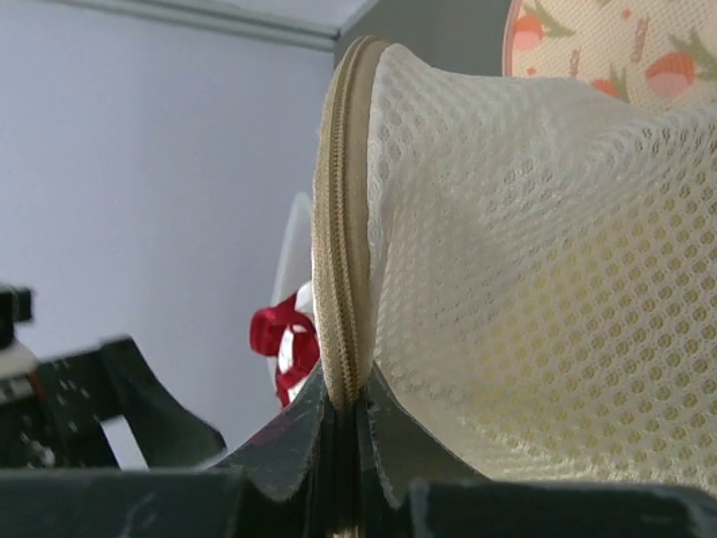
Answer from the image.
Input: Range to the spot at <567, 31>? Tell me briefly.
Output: Measured from the camera, the spot at <567, 31> is 33.5 cm away.
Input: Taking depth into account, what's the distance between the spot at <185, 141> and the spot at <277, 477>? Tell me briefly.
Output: From the spot at <185, 141> to the spot at <277, 477> it is 77.1 cm.
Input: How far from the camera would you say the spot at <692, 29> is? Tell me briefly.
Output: The spot at <692, 29> has a depth from the camera of 26.3 cm.
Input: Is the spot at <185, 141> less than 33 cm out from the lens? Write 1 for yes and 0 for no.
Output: 0
